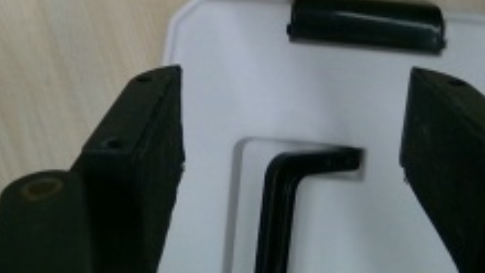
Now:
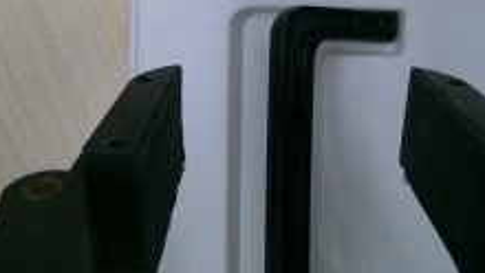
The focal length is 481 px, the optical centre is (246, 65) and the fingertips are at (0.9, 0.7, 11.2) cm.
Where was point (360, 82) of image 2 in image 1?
[330, 205]
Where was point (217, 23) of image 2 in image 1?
[224, 145]
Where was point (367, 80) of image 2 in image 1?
[336, 203]
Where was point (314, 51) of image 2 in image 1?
[296, 184]
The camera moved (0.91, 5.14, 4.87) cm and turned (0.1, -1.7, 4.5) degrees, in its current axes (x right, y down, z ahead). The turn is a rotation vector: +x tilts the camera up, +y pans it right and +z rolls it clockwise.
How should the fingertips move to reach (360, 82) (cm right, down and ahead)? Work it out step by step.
Same point in image 1: (330, 205)
Lens distortion: small
With the camera's turn undone = (330, 205) rotated by (-0.1, 1.7, -4.5) degrees = (356, 199)
Parallax in y = 199 − 82 = 117 px
Pixels from centre = 199 − 65 = 134 px
Depth = (focal length × move down − pixels from centre × move ahead) / parallax = (481 × 5.14 − 134 × 4.87) / 117 = (2472.34 − 652.58) / 117 = 1819.76 / 117 = 15.6 cm
Right of the camera = (x − centre x) × depth / focal length = (360 − 246) × 15.6 / 481 = 3.7 cm
Down from the camera = (y − centre y) × depth / focal length = (82 − 65) × 15.6 / 481 = 0.6 cm
Offset = (right, down, depth) − fingertips = (3.7, 0.6, 15.6) − (0.9, 0.7, 11.2) = (2.8, -0.1, 4.4) cm
Between the fingers? no
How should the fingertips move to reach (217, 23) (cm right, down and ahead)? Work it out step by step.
Same point in image 1: (224, 145)
Lens distortion: small
With the camera's turn undone = (224, 145) rotated by (-0.1, 1.7, -4.5) degrees = (245, 147)
Parallax in y = 147 − 23 = 124 px
Pixels from centre = 147 − 65 = 82 px
Depth = (focal length × move down − pixels from centre × move ahead) / parallax = (481 × 5.14 − 82 × 4.87) / 124 = (2472.34 − 399.34) / 124 = 2073 / 124 = 16.7 cm
Right of the camera = (x − centre x) × depth / focal length = (217 − 246) × 16.7 / 481 = -1.0 cm
Down from the camera = (y − centre y) × depth / focal length = (23 − 65) × 16.7 / 481 = -1.5 cm
Offset = (right, down, depth) − fingertips = (-1.0, -1.5, 16.7) − (0.9, 0.7, 11.2) = (-1.9, -2.2, 5.5) cm
Between the fingers? no
